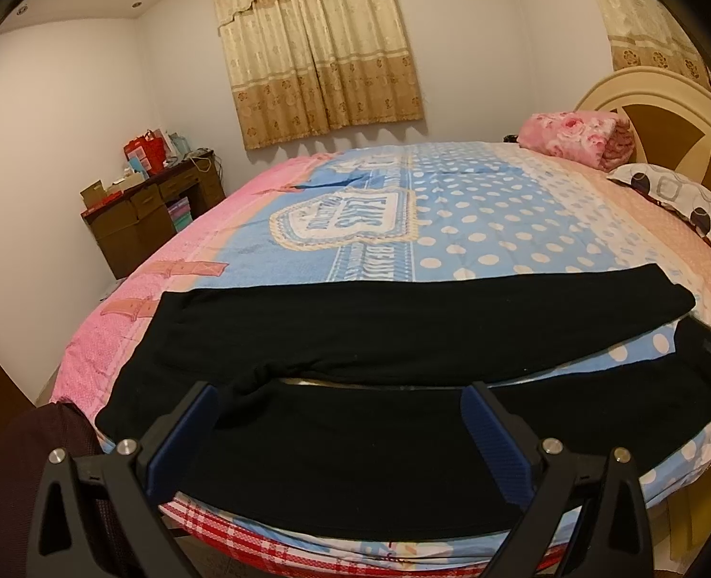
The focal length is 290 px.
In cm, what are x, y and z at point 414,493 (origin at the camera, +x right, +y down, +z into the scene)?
(4.8, 15.6, 18.1)

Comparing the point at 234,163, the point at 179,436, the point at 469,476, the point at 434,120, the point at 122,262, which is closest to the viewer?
the point at 179,436

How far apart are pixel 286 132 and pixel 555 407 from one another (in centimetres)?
244.4

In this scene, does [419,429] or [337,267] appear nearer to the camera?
[419,429]

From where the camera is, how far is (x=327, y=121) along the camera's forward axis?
2.02 meters

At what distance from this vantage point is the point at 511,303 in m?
0.31

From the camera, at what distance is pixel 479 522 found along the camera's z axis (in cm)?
14.9

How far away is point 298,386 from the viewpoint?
270 mm

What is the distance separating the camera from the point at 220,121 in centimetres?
208.5

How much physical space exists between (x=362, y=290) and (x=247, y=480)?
257mm

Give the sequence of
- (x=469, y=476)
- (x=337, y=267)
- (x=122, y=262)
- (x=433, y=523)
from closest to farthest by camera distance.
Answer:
(x=433, y=523)
(x=469, y=476)
(x=337, y=267)
(x=122, y=262)

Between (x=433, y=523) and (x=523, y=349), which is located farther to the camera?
(x=523, y=349)

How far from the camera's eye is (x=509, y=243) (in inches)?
16.72

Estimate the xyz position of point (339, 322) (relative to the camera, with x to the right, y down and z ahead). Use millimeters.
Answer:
(-19, 38, 332)

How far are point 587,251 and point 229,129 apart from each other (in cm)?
266.1

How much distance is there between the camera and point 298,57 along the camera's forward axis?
1.71m

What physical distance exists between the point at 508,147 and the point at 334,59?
1478mm

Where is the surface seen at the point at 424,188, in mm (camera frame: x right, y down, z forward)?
(178, -259, 705)

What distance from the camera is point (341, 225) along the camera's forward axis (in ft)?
1.89

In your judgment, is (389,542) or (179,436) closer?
(179,436)

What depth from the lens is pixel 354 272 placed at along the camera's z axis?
42.8 centimetres

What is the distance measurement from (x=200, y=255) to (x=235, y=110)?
2200mm

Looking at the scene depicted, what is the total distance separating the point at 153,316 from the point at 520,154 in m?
1.34
